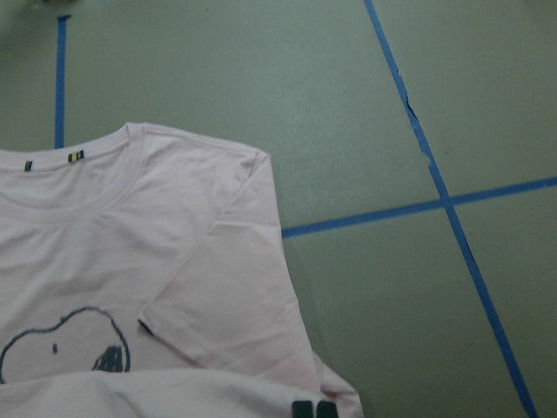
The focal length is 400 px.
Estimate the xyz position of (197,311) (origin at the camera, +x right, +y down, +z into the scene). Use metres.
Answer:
(-0.075, 0.096, 0.371)

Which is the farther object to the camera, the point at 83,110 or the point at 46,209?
the point at 83,110

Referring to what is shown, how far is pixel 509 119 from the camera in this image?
46.6 centimetres

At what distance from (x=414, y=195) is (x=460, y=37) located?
24.4 centimetres

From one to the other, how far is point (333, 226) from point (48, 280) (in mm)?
279

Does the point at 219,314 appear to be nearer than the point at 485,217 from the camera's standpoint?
Yes

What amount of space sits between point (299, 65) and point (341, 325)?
30.9cm

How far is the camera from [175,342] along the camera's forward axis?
360 mm

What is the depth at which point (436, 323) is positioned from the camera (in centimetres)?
37.2

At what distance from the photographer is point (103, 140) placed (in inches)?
17.48

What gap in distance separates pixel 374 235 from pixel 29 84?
434 millimetres

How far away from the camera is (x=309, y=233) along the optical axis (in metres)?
0.41

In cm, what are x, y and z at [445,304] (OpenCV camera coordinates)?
(15.6, 9.1, 37.9)

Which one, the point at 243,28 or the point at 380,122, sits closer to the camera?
the point at 380,122

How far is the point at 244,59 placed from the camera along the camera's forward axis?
495 mm

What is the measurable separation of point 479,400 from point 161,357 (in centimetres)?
27.8

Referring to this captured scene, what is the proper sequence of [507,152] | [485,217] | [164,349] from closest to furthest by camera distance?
[164,349]
[485,217]
[507,152]

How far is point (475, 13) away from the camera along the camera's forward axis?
1.752 ft

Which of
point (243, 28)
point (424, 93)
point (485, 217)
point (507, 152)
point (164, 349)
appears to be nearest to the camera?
point (164, 349)

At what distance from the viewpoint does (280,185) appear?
1.399 ft

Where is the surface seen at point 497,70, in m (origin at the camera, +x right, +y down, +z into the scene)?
(0.268, -0.170, 0.495)

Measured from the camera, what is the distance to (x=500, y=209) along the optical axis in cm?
41.9

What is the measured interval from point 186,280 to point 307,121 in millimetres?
221
